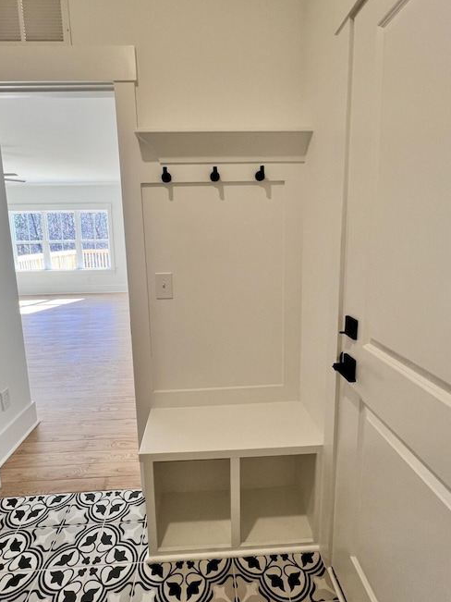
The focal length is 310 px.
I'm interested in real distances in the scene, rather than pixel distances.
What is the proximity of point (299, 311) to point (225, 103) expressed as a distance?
1.03 m

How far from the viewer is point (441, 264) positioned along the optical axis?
708 mm

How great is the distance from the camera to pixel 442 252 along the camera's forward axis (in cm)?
70

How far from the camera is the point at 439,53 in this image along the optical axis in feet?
2.18

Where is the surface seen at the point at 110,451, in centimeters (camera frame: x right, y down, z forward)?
(-77, 100, 211)

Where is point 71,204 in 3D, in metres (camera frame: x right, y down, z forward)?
(-3.67, -2.31, 7.23)

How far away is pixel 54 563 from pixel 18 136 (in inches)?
162

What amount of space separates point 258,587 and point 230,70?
2.17 metres

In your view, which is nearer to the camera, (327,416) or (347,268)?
(347,268)

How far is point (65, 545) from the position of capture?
148 cm

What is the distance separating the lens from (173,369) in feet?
5.20

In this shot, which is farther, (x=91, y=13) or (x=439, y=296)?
(x=91, y=13)

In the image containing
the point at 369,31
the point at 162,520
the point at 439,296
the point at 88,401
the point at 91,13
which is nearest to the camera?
the point at 439,296

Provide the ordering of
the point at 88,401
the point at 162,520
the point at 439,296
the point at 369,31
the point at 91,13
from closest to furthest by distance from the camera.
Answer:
the point at 439,296 < the point at 369,31 < the point at 91,13 < the point at 162,520 < the point at 88,401

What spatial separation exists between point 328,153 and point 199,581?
1.78 meters

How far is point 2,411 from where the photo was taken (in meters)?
2.06

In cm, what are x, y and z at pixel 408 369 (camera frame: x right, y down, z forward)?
(48, 18, 85)

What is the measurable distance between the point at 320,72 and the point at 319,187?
1.44 feet

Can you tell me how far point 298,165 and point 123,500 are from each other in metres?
1.95

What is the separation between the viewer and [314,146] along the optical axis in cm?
131

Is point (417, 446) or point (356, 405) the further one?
point (356, 405)

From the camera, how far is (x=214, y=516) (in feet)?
5.18

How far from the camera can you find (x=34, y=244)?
7434 mm
